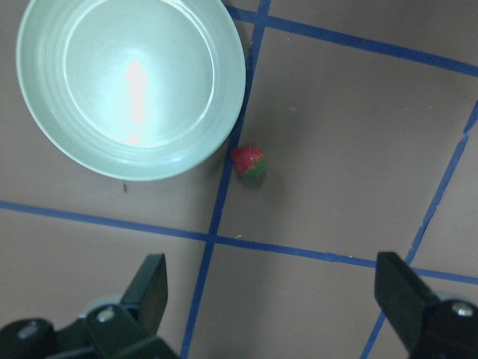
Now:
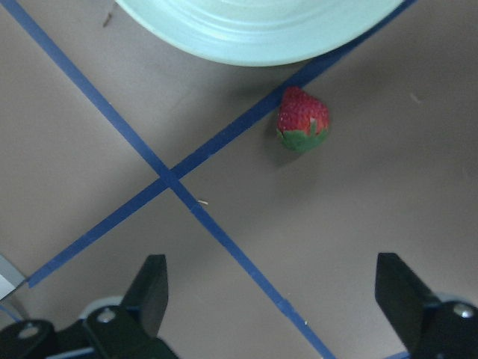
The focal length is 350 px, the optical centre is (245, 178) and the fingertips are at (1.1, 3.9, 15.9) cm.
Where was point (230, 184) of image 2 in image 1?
[243, 216]
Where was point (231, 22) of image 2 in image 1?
[182, 146]
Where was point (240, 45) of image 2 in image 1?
[194, 153]
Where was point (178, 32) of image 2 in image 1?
[163, 170]
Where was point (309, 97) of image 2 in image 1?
[242, 148]
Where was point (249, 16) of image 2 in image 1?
[188, 138]
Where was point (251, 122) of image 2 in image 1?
[228, 179]
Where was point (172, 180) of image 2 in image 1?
[213, 237]
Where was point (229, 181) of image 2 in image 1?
[241, 215]
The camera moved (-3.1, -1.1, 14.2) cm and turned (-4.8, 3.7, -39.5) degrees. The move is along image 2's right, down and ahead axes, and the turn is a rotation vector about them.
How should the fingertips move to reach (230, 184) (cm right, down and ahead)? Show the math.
Match in image 1: (243, 216)
Lens distortion: small
Corrected for the turn = (243, 216) rotated by (4.8, -3.7, 39.5) degrees = (208, 171)
Parallax in x = 208 - 230 = -22 px
Pixels from centre = 208 - 245 = -37 px
Depth = (focal length * move right - pixels from centre * move ahead) / parallax = (350 * (-3.1) - (-37) * 14.2) / (-22) = (-1085 - (-525.4)) / (-22) = -559.6 / (-22) = 25.4 cm
Right of the camera = (x - centre x) * depth / focal length = (230 - 245) * 25.4 / 350 = -1.1 cm
Down from the camera = (y - centre y) * depth / focal length = (184 - 178) * 25.4 / 350 = 0.4 cm
Offset = (right, down, depth) - fingertips = (-1.1, 0.4, 25.4) - (1.1, 3.9, 15.9) = (-2.2, -3.5, 9.5) cm
Between the fingers? no
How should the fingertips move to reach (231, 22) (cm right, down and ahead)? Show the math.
Match in image 1: (182, 146)
Lens distortion: small
Corrected for the turn = (182, 146) rotated by (4.8, -3.7, 39.5) degrees = (205, 76)
Parallax in y = 76 - 22 = 54 px
Pixels from centre = 76 - 178 = -102 px
Depth = (focal length * move down - pixels from centre * move ahead) / parallax = (350 * (-1.1) - (-102) * 14.2) / 54 = (-385 - (-1448.4)) / 54 = 1063.4 / 54 = 19.7 cm
Right of the camera = (x - centre x) * depth / focal length = (231 - 245) * 19.7 / 350 = -0.8 cm
Down from the camera = (y - centre y) * depth / focal length = (22 - 178) * 19.7 / 350 = -8.8 cm
Offset = (right, down, depth) - fingertips = (-0.8, -8.8, 19.7) - (1.1, 3.9, 15.9) = (-1.9, -12.7, 3.8) cm
Between the fingers? no
